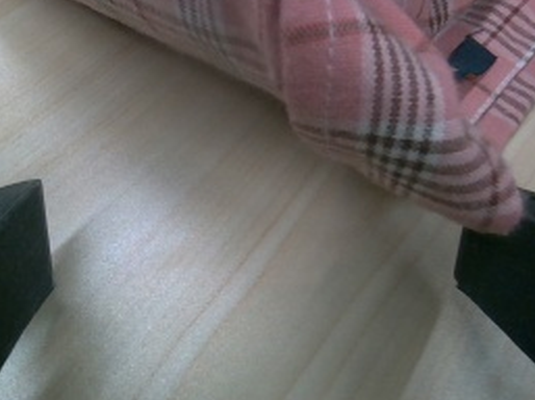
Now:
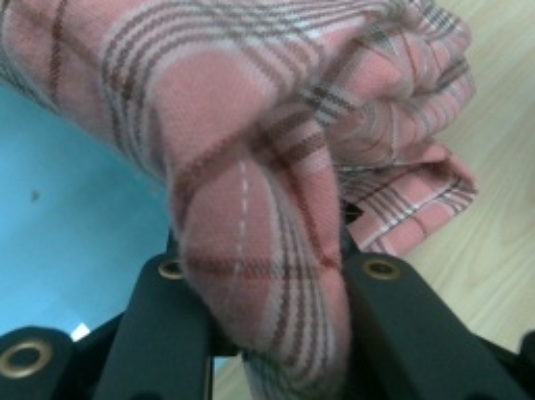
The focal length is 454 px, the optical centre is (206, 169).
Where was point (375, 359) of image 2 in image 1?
on the gripper
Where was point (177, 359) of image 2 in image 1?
on the gripper
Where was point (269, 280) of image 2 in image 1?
moved
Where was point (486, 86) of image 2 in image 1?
out of view
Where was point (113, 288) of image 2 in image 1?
out of view
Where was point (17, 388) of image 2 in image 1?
on the gripper
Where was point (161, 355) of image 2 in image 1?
on the gripper
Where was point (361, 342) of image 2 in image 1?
on the gripper
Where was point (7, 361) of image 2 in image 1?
on the gripper
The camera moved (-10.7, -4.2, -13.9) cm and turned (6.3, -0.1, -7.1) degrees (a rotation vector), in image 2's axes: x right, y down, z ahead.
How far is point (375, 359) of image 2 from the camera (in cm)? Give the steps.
In image 1: it moves with the camera, so can't triangulate
Depth ≈ 6.1 cm
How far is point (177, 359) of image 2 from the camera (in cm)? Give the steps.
In image 1: it moves with the camera, so can't triangulate
Depth ≈ 5.8 cm
